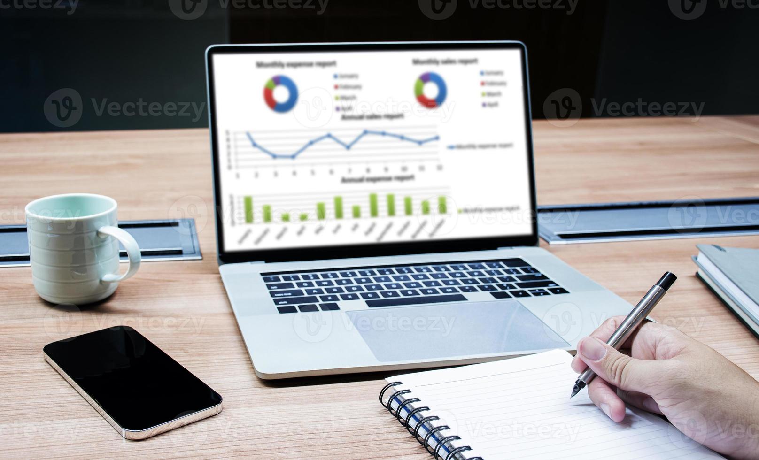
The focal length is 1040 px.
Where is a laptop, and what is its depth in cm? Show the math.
Position in the image: (385, 208)
Endpoints: (206, 68), (574, 344)
Size in the image = √((574 - 206)² + (344 - 68)²) = 460 px
Physical size ≈ 43.2 cm
Depth = focal length × physical size / size in the image = 1040 × 43.2 / 460 = 97.7 cm
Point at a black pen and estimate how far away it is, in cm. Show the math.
Position in the image: (630, 323)
Endpoints: (569, 396), (672, 273)
Size in the image = √((672 - 569)² + (396 - 273)²) = 160 px
Physical size ≈ 12.2 cm
Depth = focal length × physical size / size in the image = 1040 × 12.2 / 160 = 79.3 cm
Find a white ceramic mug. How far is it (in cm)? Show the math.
Position in the image: (77, 247)
Endpoints: (54, 195), (99, 300)
Size in the image = √((99 - 54)² + (300 - 195)²) = 114 px
Physical size ≈ 9.5 cm
Depth = focal length × physical size / size in the image = 1040 × 9.5 / 114 = 86.7 cm
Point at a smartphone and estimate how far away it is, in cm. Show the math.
Position in the image: (132, 382)
Endpoints: (45, 345), (215, 414)
Size in the image = √((215 - 45)² + (414 - 345)²) = 183 px
Physical size ≈ 13.5 cm
Depth = focal length × physical size / size in the image = 1040 × 13.5 / 183 = 76.7 cm
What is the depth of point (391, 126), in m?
1.009
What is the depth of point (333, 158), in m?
0.992
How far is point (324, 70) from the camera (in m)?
1.001
